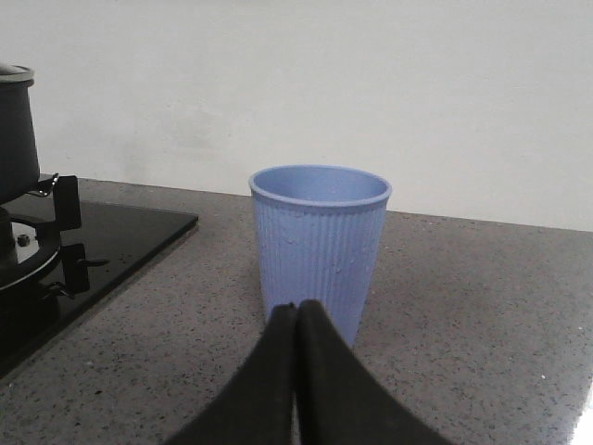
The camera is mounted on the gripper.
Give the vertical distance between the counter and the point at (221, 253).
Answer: 0.0 inches.
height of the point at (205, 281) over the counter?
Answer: 0.0 inches.
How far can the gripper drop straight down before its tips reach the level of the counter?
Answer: 4.4 inches.
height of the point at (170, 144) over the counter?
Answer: 2.3 inches.
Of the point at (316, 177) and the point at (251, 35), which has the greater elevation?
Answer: The point at (251, 35).
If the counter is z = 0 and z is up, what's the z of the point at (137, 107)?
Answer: 4.0 inches.
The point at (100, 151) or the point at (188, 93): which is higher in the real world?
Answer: The point at (188, 93).
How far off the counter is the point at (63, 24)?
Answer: 7.7 inches.
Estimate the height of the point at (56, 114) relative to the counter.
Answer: 3.3 inches.
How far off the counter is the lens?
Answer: 7.1 inches.
